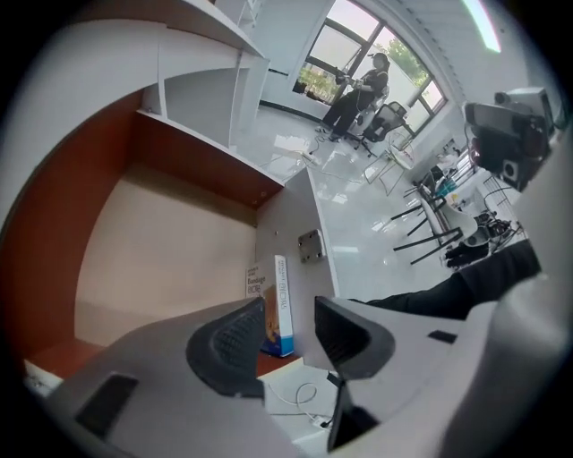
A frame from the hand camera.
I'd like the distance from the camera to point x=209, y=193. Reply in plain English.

I'd say 23.0 cm.

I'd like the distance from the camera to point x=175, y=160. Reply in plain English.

I'd say 16.1 cm.

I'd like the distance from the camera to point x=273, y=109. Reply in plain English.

I'd say 184.4 cm.

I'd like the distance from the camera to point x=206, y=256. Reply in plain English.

I'd say 18.9 cm.

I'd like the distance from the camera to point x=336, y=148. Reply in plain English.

I'd say 177.1 cm.

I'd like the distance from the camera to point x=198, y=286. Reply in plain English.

I'd say 16.3 cm.

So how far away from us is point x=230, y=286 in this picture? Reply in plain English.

Roughly 19.9 cm from the viewpoint.

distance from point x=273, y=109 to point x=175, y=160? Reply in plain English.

approx 258.8 cm

